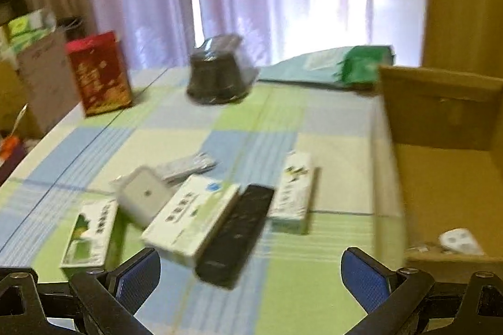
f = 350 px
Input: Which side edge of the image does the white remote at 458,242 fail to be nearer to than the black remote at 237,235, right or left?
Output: left
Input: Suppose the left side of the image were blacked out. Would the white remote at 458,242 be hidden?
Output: no
